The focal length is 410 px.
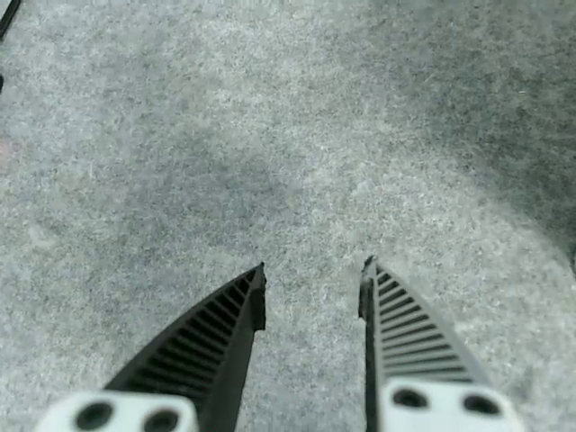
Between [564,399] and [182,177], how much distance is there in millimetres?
208

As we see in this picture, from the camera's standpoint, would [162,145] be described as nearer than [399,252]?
No

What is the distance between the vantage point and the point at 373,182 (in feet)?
0.658

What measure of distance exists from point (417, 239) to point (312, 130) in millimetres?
76

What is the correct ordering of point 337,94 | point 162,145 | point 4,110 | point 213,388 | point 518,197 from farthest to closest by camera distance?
point 4,110 → point 162,145 → point 337,94 → point 518,197 → point 213,388

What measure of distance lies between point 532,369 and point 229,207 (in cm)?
15.8

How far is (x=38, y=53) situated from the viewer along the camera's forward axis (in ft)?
0.867

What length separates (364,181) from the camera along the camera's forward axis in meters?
0.202

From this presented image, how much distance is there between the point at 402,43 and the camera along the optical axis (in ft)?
0.679

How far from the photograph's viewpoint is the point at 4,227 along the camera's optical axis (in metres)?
0.249

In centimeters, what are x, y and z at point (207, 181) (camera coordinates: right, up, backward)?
(-4.4, 1.9, -22.2)

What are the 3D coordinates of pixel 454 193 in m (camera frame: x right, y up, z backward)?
(0.078, 0.011, -0.191)

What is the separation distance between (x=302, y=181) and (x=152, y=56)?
4.79 inches

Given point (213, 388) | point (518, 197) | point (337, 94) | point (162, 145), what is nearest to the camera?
point (213, 388)

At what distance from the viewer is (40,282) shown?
0.780ft

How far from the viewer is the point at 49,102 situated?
256 millimetres

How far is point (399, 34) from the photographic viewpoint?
0.208m

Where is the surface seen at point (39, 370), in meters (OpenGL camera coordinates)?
(-0.140, -0.087, -0.229)

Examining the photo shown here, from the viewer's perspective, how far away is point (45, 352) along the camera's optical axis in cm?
23.0

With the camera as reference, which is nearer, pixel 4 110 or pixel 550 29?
pixel 550 29

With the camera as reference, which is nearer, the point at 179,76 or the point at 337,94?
the point at 337,94

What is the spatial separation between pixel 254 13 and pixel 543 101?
15.6 centimetres
